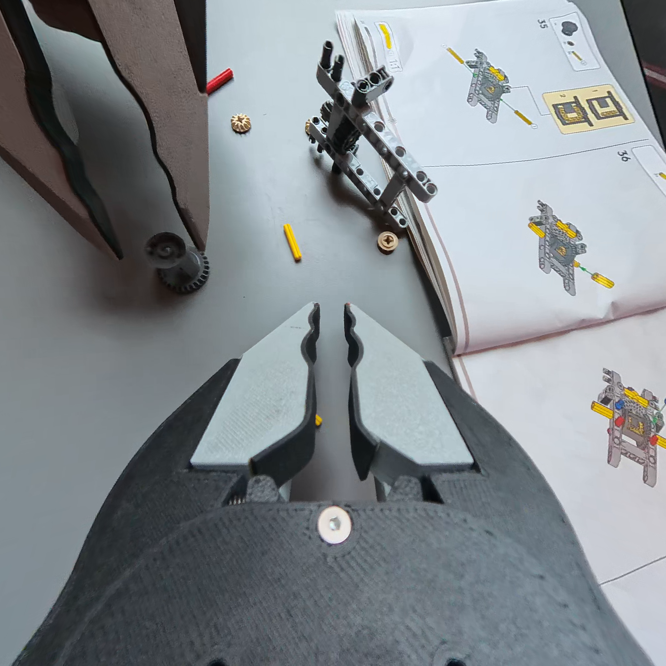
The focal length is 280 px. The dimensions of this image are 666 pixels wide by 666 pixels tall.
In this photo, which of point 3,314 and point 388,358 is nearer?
point 388,358

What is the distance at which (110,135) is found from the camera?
178mm

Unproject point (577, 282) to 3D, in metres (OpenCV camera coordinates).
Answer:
(0.147, -0.030, 0.168)

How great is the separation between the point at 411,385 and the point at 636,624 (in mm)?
187

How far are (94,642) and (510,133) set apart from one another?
0.946 ft

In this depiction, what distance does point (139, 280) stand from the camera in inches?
6.31

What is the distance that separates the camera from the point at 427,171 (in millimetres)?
178

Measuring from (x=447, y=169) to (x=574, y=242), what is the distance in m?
0.093

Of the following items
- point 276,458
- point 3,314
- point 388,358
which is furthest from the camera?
point 3,314

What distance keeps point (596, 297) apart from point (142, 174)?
0.937 feet

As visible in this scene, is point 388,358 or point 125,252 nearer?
point 388,358

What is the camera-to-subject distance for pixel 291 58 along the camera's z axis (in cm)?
20.0

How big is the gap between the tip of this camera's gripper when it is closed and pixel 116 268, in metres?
0.127

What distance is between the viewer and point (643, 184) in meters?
0.189

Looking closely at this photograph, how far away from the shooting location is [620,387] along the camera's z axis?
163mm

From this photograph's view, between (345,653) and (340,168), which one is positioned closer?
(345,653)

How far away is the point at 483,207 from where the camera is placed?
0.581 ft

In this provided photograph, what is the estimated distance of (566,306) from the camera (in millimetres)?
162

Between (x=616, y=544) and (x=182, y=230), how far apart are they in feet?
0.967

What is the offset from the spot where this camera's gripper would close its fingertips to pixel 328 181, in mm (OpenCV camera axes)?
(-2, -85, 30)

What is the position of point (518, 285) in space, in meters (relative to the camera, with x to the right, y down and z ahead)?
(0.107, -0.027, 0.162)

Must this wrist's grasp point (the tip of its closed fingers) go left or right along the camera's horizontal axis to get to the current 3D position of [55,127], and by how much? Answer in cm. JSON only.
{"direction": "left", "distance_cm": 10.1}

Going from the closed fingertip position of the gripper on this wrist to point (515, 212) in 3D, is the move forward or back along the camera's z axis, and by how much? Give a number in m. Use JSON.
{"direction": "forward", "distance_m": 0.026}

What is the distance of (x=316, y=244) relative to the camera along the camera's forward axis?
0.173 meters

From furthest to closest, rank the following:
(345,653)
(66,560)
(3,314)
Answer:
(3,314) > (66,560) > (345,653)

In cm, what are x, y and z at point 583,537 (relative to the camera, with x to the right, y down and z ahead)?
(13.0, 10.6, 14.5)

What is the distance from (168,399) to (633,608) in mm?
259
